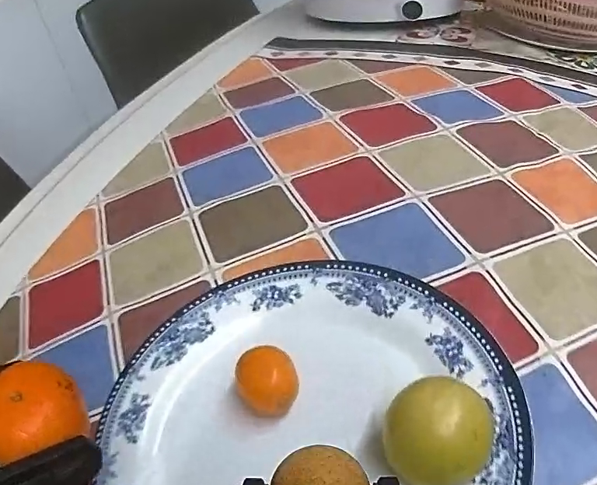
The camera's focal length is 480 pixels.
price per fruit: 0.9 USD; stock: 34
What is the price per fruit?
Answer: The price per fruit is 0.9 USD.
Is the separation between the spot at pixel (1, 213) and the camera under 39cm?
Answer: no
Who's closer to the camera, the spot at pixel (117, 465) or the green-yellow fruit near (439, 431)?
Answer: the green-yellow fruit near (439, 431)
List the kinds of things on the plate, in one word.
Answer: Fruit
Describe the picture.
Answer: A blue and white plate holding several round fruits sits on a colorful checkered tablecloth, with an orange fruit beside it and a dark chair in the background.
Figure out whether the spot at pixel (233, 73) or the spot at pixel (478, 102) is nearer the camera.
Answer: the spot at pixel (478, 102)
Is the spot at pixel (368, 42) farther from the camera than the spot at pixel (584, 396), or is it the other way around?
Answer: the spot at pixel (368, 42)
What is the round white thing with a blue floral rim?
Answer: It is a plate.
